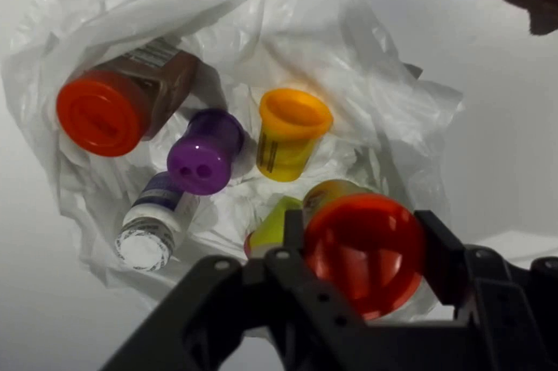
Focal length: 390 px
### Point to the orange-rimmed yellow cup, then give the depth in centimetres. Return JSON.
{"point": [286, 145], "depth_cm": 26.8}

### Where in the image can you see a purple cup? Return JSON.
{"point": [202, 164]}

